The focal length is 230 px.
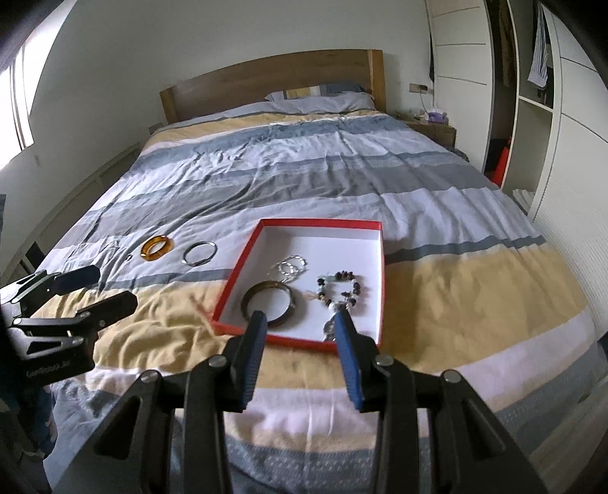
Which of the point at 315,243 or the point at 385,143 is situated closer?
the point at 315,243

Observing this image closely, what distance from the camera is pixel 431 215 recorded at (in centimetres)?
39.4

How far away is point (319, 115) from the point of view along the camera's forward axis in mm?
1244

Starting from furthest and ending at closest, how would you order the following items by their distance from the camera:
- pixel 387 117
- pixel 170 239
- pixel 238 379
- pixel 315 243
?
pixel 387 117 → pixel 170 239 → pixel 315 243 → pixel 238 379

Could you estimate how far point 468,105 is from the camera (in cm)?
104.5

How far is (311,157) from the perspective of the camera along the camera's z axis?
0.688 m

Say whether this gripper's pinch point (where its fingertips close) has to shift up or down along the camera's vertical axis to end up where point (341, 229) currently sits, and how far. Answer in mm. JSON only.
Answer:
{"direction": "up", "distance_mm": 79}

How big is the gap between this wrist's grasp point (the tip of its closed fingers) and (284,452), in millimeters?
158

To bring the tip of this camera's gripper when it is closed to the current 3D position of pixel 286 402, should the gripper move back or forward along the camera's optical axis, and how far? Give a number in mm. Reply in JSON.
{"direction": "forward", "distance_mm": 83}

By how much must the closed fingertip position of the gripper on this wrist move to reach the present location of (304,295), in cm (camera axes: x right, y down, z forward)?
(0.3, 1.8, 19.4)

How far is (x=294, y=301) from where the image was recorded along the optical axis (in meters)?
0.316

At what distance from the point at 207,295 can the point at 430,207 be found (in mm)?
441

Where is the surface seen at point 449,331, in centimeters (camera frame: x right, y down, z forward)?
(18.6, 9.5, 23.8)

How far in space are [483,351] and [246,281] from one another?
350 mm

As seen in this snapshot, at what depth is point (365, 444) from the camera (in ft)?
0.551

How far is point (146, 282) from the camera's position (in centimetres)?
37.4

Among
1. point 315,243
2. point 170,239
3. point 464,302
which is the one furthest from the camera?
point 170,239

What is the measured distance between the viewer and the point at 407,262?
328 mm

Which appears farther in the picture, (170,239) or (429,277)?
(170,239)

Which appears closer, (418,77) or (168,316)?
(168,316)

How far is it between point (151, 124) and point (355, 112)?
1823 mm

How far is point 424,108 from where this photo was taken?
1.518 metres

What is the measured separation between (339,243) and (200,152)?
3.212ft

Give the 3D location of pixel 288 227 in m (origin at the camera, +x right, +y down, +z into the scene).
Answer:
(-0.022, -0.049, 0.401)

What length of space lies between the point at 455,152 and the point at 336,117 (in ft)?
3.130

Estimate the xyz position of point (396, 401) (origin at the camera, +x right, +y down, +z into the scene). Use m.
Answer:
(0.028, 0.043, 0.055)

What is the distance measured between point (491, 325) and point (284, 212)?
0.418 metres
